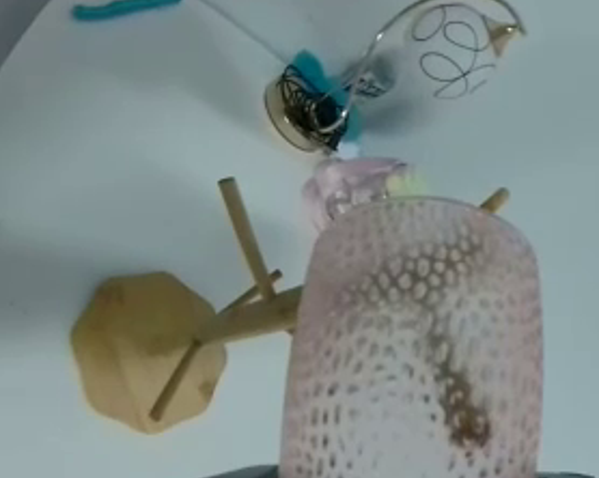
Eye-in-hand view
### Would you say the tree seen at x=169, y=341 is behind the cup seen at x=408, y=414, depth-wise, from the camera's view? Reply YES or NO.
YES

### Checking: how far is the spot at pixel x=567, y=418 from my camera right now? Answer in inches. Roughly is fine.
Approximately 11in

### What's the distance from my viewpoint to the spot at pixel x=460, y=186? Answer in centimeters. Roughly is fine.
Approximately 52cm

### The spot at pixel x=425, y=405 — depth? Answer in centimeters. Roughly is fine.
Approximately 6cm

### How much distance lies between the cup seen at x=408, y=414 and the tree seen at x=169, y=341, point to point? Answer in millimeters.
Approximately 327mm

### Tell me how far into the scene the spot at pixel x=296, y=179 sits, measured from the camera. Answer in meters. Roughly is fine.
Approximately 0.58m

